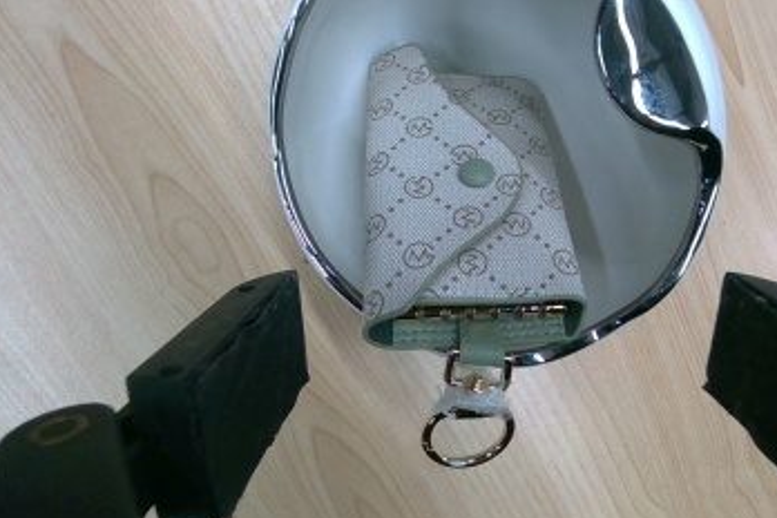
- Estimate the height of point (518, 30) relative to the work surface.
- It's 0.052 metres up.
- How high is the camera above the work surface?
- It's 0.220 metres up.
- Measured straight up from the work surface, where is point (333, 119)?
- Its height is 0.049 metres.
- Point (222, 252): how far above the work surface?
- It's 0.000 metres up.
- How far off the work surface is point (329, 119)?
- It's 0.051 metres up.
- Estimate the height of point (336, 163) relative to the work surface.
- It's 0.053 metres up.
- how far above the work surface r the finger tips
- The tips are 0.114 metres up.
